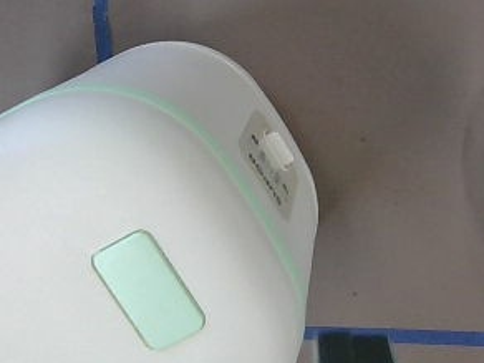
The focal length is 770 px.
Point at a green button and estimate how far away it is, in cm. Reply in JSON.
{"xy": [135, 269], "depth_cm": 28.1}
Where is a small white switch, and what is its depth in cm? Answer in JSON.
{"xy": [279, 154], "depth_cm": 37.8}
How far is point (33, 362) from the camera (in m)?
0.29
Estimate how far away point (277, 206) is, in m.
0.34
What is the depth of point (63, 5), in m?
0.45
